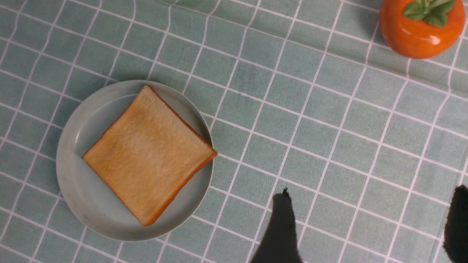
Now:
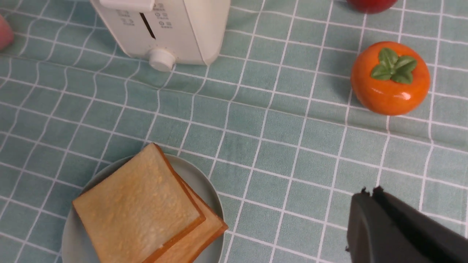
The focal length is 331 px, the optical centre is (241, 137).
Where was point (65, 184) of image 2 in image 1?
[73, 99]
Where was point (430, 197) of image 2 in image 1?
[435, 145]
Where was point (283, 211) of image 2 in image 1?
[289, 146]
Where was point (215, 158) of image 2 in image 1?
[226, 87]
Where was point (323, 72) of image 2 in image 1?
[350, 2]
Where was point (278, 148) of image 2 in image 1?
[291, 82]
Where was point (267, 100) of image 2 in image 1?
[286, 28]
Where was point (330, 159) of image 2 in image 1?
[343, 98]
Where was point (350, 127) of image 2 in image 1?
[369, 67]
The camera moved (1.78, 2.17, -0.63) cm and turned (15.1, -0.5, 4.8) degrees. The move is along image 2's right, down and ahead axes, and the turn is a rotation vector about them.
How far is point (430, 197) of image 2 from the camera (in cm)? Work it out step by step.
In image 1: (435, 145)
Lens distortion: small
Corrected for the turn = (435, 145) rotated by (-15.1, 0.5, -4.8) degrees = (450, 218)
Parallax in y = 218 - 197 = 21 px
Pixels from centre = 218 - 137 = 81 px
Depth = (focal length · move down - pixels from centre · move ahead) / parallax = (331 · 2.17 - 81 · (-0.63)) / 21 = (718.27 - (-51.03)) / 21 = 769.3 / 21 = 36.6 cm
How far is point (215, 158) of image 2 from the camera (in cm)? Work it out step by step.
In image 1: (226, 87)
Lens distortion: small
Corrected for the turn = (226, 87) rotated by (-15.1, 0.5, -4.8) degrees = (229, 176)
Parallax in y = 176 - 158 = 18 px
Pixels from centre = 176 - 137 = 39 px
Depth = (focal length · move down - pixels from centre · move ahead) / parallax = (331 · 2.17 - 39 · (-0.63)) / 18 = (718.27 - (-24.57)) / 18 = 742.84 / 18 = 41.3 cm
